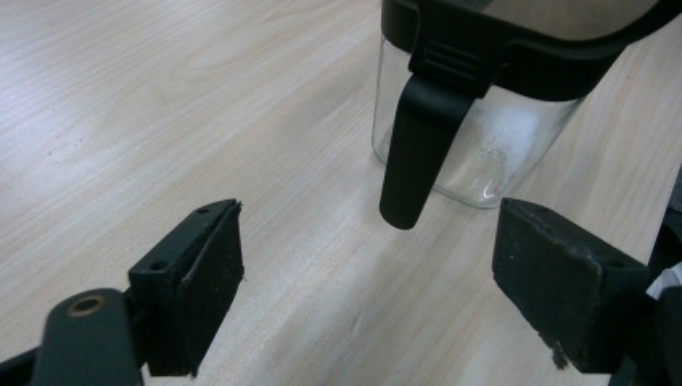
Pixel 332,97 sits 0.205 m from the camera.
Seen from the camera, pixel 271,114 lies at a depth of 0.197 m.
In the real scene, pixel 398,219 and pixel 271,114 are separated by 0.103 m, point to point.
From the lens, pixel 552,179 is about 0.172 m away.
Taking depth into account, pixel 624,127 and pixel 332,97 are 0.164 m apart.
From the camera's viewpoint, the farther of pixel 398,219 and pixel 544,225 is pixel 398,219.
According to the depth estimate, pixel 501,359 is 0.127 m from the camera.
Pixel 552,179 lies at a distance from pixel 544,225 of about 0.109 m.
